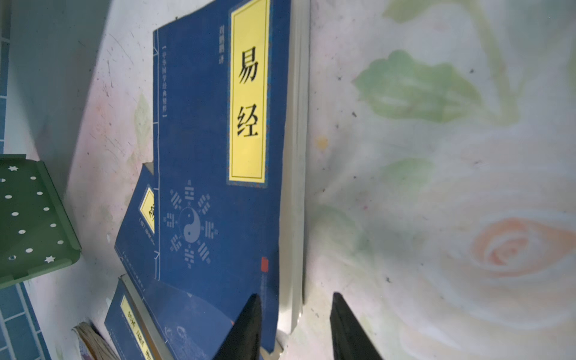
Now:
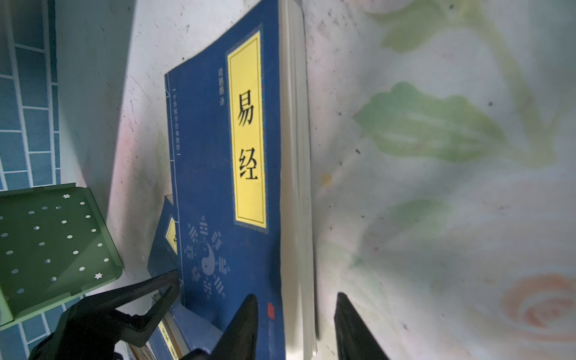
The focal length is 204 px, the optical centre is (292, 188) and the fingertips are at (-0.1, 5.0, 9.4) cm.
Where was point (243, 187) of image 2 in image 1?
[240, 145]
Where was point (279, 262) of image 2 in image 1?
[278, 214]
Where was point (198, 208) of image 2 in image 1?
[184, 173]
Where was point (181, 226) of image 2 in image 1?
[162, 193]
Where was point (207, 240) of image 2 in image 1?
[192, 205]
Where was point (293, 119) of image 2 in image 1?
[297, 78]
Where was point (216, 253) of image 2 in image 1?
[203, 217]
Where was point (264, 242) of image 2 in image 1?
[262, 197]
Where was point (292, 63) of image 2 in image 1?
[299, 19]
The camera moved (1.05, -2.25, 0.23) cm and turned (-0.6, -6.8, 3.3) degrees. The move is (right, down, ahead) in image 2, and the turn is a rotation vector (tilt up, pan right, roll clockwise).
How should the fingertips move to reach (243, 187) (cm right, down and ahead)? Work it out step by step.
Same point in image 1: (240, 145)
Lens distortion: small
Without the rotation = (240, 145) rotated by (0.6, 6.8, -3.3) degrees = (263, 146)
Disparity in y = 146 - 187 = -41 px
Pixels from centre = 146 - 188 = -42 px
Depth = (focal length * move down - pixels from centre * move ahead) / disparity = (204 * (-2.25) - (-42) * 0.23) / (-41) = (-459 - (-9.66)) / (-41) = -449.34 / (-41) = 11.0 cm
Right of the camera = (x - centre x) * depth / focal length = (243 - 292) * 11.0 / 204 = -2.6 cm
Down from the camera = (y - centre y) * depth / focal length = (187 - 188) * 11.0 / 204 = -0.1 cm
Offset = (right, down, depth) - fingertips = (-2.6, -0.1, 11.0) - (-0.1, 5.0, 9.4) = (-2.5, -5.1, 1.6) cm
Between the fingers? no
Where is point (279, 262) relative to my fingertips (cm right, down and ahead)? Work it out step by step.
Same point in image 1: (278, 214)
Lens distortion: small
Without the rotation = (278, 214) rotated by (0.6, 6.8, -3.3) degrees = (304, 212)
Disparity in y = 212 - 262 = -50 px
Pixels from centre = 212 - 188 = 24 px
Depth = (focal length * move down - pixels from centre * move ahead) / disparity = (204 * (-2.25) - 24 * 0.23) / (-50) = (-459 - 5.52) / (-50) = -464.52 / (-50) = 9.3 cm
Right of the camera: about -0.6 cm
Down from the camera: about 3.2 cm
Offset = (right, down, depth) - fingertips = (-0.6, 3.2, 9.3) - (-0.1, 5.0, 9.4) = (-0.5, -1.8, -0.1) cm
Between the fingers? maybe
